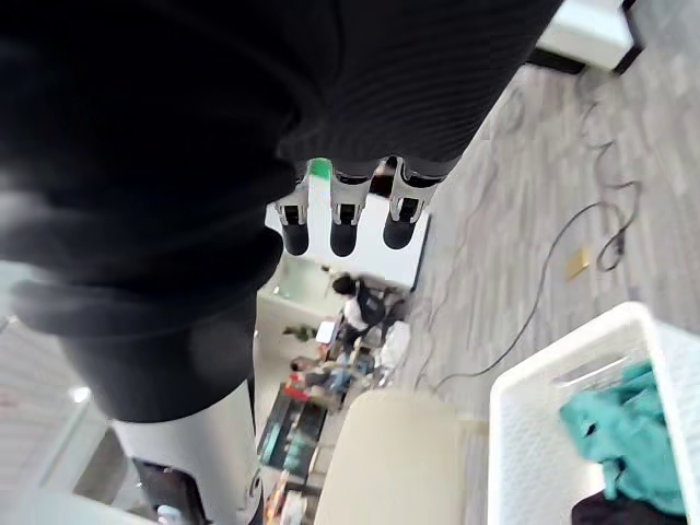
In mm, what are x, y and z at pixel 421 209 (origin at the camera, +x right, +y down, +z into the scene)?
(40, -33, 165)

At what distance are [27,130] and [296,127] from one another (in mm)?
39

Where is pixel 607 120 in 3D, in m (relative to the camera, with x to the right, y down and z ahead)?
(1.050, -0.607, 1.295)

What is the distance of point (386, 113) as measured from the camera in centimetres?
6.7

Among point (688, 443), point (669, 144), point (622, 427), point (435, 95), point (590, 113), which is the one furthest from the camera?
point (590, 113)

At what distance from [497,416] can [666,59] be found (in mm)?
1397

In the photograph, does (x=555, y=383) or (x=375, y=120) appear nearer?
(x=375, y=120)

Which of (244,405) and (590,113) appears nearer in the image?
(244,405)

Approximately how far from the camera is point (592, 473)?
0.378 m

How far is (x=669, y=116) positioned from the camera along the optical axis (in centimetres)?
99.3

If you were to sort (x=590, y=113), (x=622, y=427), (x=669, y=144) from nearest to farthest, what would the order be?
(x=622, y=427)
(x=669, y=144)
(x=590, y=113)

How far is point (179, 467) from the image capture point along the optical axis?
65 millimetres

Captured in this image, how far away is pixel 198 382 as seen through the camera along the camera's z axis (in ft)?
0.203

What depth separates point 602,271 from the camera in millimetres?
1083

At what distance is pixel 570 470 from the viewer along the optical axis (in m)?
0.383

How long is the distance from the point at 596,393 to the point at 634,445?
7.2 cm

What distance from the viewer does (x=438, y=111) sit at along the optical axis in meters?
0.066

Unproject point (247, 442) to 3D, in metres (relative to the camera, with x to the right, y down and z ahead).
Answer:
(-0.022, 0.039, 0.078)

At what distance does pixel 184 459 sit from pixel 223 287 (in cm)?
3.7

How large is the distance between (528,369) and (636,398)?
121 millimetres

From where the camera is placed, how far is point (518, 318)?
1475 mm

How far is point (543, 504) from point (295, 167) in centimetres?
47.1

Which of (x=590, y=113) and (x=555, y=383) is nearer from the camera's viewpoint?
(x=555, y=383)
